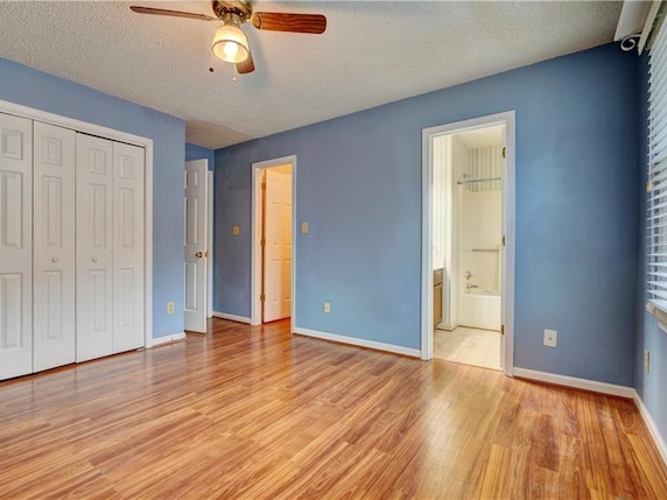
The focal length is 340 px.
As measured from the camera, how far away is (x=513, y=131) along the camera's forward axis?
2.72 metres

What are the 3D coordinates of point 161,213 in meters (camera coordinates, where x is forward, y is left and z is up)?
(3.46, 1.80, 0.38)

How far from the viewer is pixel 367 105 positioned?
3.36 meters

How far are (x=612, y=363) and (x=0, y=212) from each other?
4.49m

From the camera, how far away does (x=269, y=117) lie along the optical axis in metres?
3.62

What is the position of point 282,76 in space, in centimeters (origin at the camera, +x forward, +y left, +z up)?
(273, 42, 141)

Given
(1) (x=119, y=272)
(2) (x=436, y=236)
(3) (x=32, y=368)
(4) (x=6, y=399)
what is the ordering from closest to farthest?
(4) (x=6, y=399) < (3) (x=32, y=368) < (1) (x=119, y=272) < (2) (x=436, y=236)

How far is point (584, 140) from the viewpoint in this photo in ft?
8.16

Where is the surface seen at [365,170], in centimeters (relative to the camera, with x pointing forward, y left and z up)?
(350, -32, 82)

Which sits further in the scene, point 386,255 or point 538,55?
point 386,255

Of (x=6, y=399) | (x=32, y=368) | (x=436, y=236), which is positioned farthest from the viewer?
(x=436, y=236)

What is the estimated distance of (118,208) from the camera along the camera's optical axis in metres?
3.10

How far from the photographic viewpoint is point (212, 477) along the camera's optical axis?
1.48 metres

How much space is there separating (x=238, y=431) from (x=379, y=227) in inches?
87.0

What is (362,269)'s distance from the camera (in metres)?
3.53

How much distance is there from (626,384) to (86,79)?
4667 millimetres

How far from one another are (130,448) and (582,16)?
3.51m

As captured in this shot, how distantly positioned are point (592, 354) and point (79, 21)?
4.04 metres

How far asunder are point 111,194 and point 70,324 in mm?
1198

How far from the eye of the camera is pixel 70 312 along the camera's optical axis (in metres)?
2.77

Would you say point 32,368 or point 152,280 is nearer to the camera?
point 32,368

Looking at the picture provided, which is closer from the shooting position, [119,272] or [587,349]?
[587,349]

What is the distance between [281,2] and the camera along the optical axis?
6.29ft
